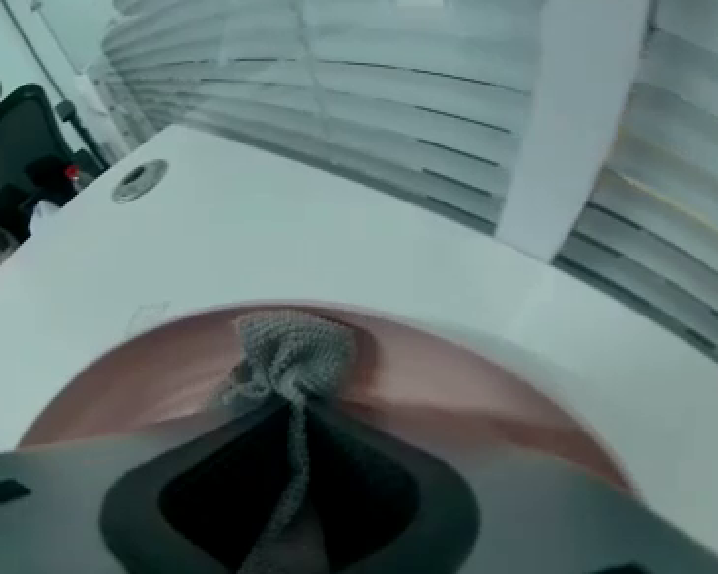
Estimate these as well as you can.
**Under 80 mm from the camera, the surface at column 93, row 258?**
no

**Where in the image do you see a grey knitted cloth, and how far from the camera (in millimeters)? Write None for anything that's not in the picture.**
column 294, row 356, 110 mm

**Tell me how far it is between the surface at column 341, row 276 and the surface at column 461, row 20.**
~132 mm

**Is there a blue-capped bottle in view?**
no

